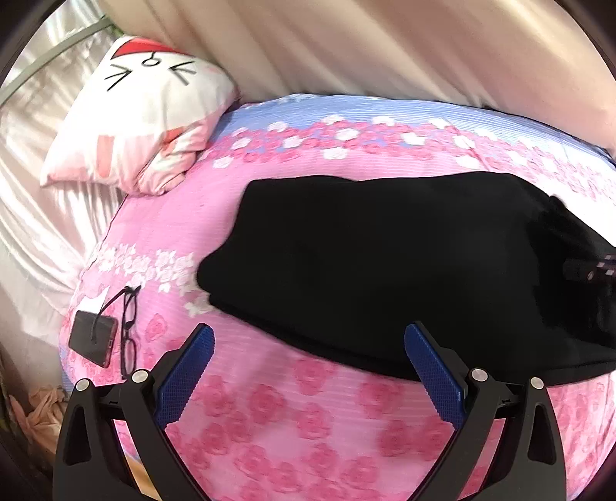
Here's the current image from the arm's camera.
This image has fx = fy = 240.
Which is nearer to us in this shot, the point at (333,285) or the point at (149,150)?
The point at (333,285)
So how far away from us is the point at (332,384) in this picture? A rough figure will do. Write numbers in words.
Seventeen centimetres
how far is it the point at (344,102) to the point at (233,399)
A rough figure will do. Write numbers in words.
Fifty-one centimetres
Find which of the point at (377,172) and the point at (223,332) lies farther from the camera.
The point at (377,172)
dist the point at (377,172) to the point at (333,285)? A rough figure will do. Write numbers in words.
Seventeen centimetres
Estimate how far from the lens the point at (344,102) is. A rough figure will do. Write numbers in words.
Forty centimetres
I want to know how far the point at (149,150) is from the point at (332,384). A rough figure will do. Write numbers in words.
Forty-five centimetres
